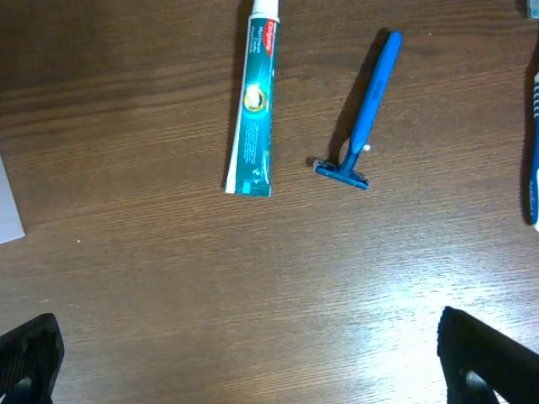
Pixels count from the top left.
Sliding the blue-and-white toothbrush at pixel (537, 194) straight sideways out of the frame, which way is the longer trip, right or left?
Left
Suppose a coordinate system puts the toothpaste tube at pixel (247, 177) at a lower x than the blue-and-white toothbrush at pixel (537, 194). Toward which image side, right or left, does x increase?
Right
